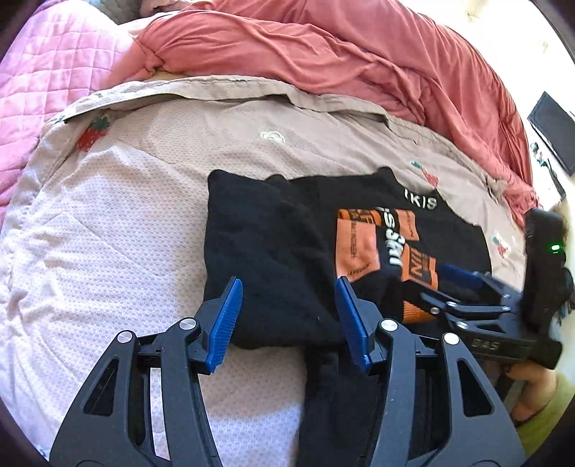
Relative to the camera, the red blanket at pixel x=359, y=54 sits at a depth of 35.0 centimeters.
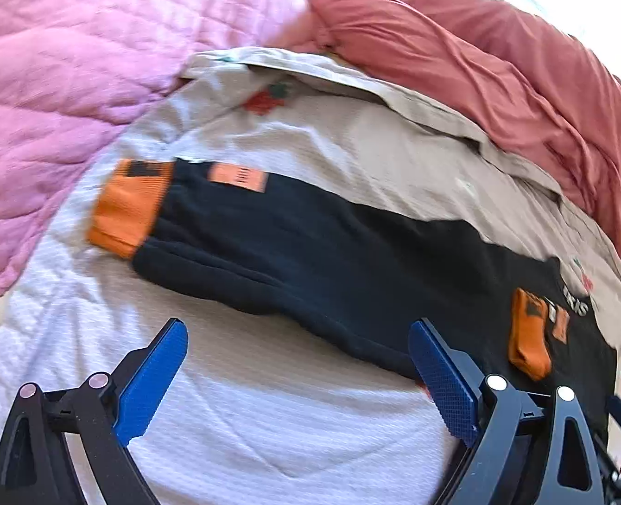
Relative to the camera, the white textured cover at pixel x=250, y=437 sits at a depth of 13.5 centimeters.
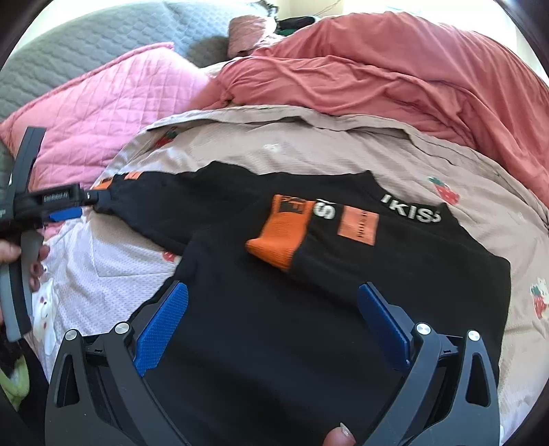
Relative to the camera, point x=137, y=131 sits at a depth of 42.3 centimeters.
